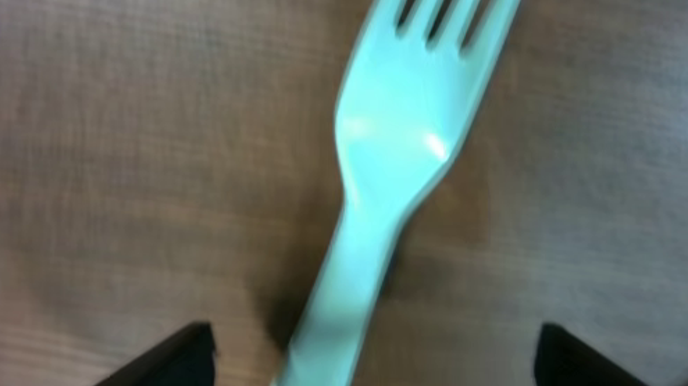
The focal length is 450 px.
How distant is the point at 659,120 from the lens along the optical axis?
90 mm

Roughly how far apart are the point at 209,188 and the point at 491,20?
6.8 centimetres

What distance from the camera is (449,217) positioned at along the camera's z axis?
10.3cm

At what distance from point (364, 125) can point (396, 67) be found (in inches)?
0.50

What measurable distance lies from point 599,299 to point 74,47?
5.23 inches

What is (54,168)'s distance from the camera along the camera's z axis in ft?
0.334

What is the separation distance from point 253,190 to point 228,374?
6.1 centimetres

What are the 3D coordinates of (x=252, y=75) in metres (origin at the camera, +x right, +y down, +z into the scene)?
(-0.018, -0.023, 0.090)

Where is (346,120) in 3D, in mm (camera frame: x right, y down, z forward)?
(1, -14, 89)

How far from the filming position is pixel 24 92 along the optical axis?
9.4cm

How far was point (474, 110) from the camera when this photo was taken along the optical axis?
87mm

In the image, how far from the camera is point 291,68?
0.089 meters

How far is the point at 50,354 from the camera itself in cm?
13.0

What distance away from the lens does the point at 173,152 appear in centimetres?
9.9

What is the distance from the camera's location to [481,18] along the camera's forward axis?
80 mm

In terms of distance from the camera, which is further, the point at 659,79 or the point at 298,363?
the point at 298,363

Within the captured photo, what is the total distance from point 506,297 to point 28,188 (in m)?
0.116

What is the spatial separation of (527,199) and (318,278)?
0.053m

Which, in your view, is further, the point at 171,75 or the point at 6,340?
the point at 6,340

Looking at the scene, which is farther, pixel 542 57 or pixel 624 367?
pixel 624 367

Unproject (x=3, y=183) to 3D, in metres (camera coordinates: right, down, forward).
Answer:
(-0.075, -0.002, 0.104)
